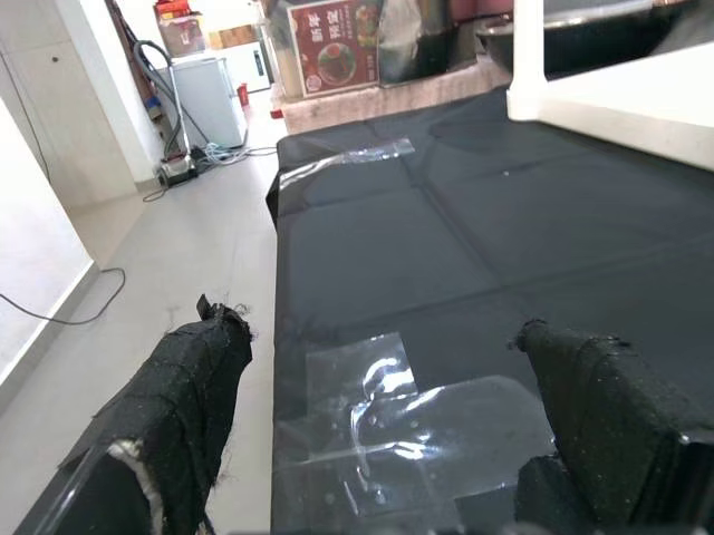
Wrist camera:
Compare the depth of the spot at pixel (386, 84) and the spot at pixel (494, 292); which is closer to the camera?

spot at pixel (494, 292)

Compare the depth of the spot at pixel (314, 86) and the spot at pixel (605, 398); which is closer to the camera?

spot at pixel (605, 398)

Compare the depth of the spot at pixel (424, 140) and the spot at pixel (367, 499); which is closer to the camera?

spot at pixel (367, 499)

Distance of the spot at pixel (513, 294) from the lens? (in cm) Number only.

25.7

